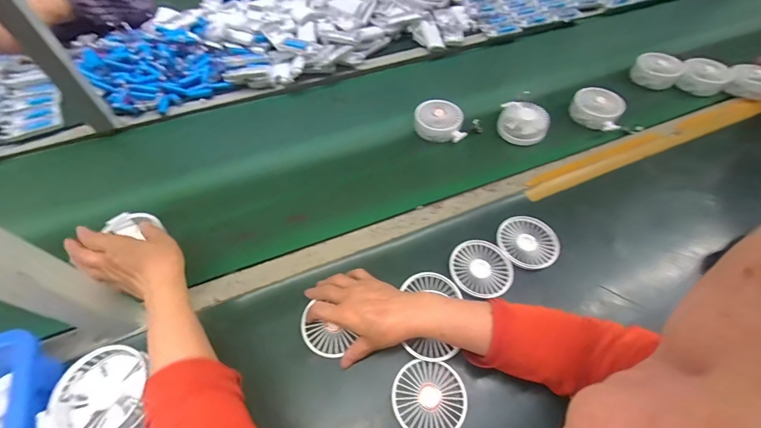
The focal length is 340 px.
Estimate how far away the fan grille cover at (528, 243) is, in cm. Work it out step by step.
Endpoints: (496, 243), (560, 243)
True size ~ 10.0 cm
Size in pixels = 560 - 496 = 64 px
Distance = focal length * true size / size in pixels = 340 * 10.0 / 64 = 53.1 cm
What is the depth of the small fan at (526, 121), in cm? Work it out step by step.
Endpoints: (496, 124), (550, 124)
True size ~ 11.1 cm
Size in pixels = 550 - 496 = 54 px
Distance = focal length * true size / size in pixels = 340 * 11.1 / 54 = 69.9 cm
